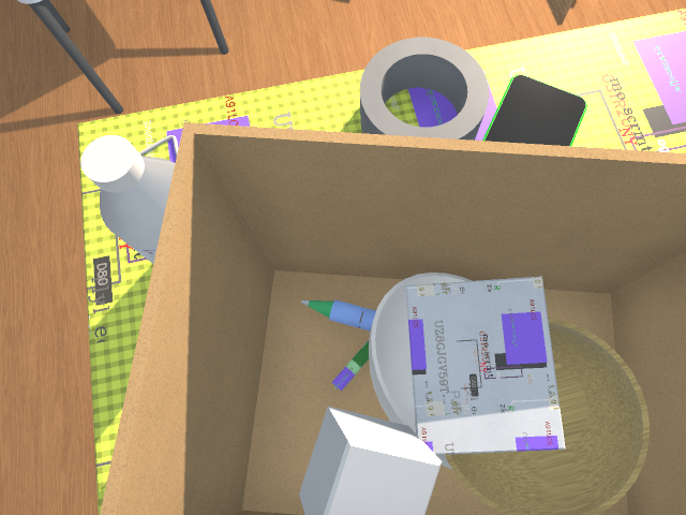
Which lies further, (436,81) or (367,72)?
(436,81)

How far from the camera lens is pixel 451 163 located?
246mm

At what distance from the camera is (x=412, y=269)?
412mm

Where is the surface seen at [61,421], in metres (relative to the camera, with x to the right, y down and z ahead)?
(-0.711, 0.414, 1.334)

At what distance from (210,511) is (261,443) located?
95mm

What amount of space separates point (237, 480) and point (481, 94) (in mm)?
366

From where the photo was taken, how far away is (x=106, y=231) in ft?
1.545

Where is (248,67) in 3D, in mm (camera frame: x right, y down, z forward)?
(-302, -608, 1655)

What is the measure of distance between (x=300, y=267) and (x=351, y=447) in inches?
9.24

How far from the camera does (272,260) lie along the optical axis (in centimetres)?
42.0

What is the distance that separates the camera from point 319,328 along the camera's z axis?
0.430 m

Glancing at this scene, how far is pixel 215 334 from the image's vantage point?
29.7 cm

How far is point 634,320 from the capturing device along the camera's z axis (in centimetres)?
38.5

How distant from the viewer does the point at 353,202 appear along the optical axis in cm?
29.9

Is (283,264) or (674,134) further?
(674,134)

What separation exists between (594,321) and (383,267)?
18.4 cm

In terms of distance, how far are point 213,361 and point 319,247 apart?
121mm

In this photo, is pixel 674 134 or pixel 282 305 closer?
pixel 282 305

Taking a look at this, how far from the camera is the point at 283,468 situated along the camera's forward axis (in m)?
0.397

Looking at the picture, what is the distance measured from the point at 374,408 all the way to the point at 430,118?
27.4cm

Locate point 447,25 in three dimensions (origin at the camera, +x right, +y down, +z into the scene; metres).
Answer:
(0.344, -0.764, 1.675)
